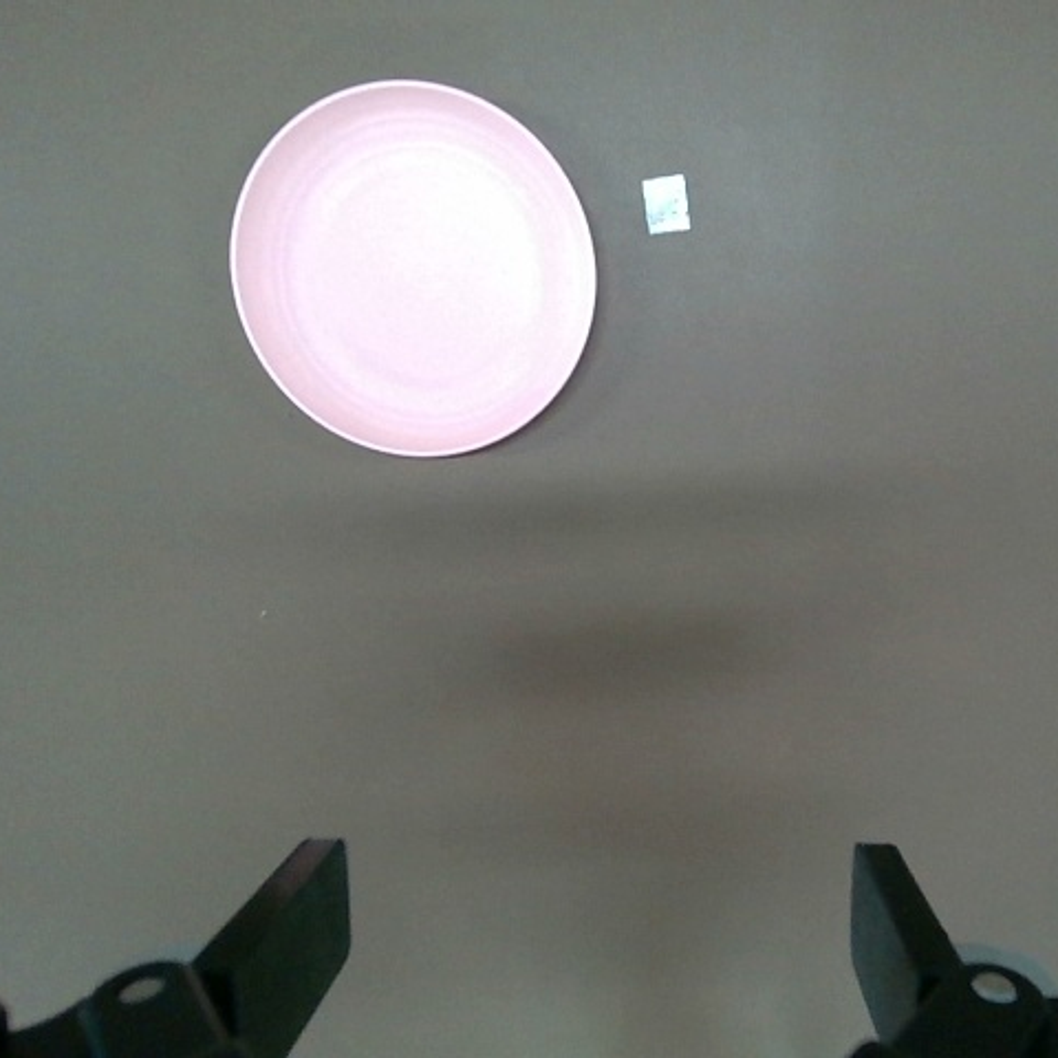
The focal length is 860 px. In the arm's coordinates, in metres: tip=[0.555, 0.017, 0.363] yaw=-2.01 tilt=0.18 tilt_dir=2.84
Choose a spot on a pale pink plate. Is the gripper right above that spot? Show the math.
Pale pink plate: pixel (413, 270)
Spot straight below the gripper: (624, 482)
Gap right in the image ~ -0.116 m
Gap up in the image ~ 0.128 m
Image right, in the arm's axes = (cos(yaw), sin(yaw)) = (cos(-2.01), sin(-2.01)) = (-0.425, -0.905)
Image up, in the arm's axes = (-sin(yaw), cos(yaw)) = (0.905, -0.425)
Move = gap right * image right + gap up * image up = -0.116 * (-0.425, -0.905) + 0.128 * (0.905, -0.425) = (0.165, 0.051) m
New position = tip + move = (0.555, 0.017) + (0.165, 0.051) = (0.720, 0.068) m
Length of the move = sqrt(0.165**2 + 0.051**2) = 0.173 m
Lined up (within 0.02 m)? 0.173 >= 0.02, so no
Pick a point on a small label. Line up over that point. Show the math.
Small label: pixel (664, 206)
Spot straight below the gripper: (624, 482)
Gap right in the image ~ 0.028 m
Gap up in the image ~ 0.160 m
Image right, in the arm's axes = (cos(yaw), sin(yaw)) = (cos(-2.01), sin(-2.01)) = (-0.425, -0.905)
Image up, in the arm's axes = (-sin(yaw), cos(yaw)) = (0.905, -0.425)
Move = gap right * image right + gap up * image up = 0.028 * (-0.425, -0.905) + 0.160 * (0.905, -0.425) = (0.133, -0.093) m
New position = tip + move = (0.555, 0.017) + (0.133, -0.093) = (0.688, -0.076) m
Length of the move = sqrt(0.133**2 + (-0.093)**2) = 0.162 m
Lined up already (within 0.02 m)? 0.162 >= 0.02, so no
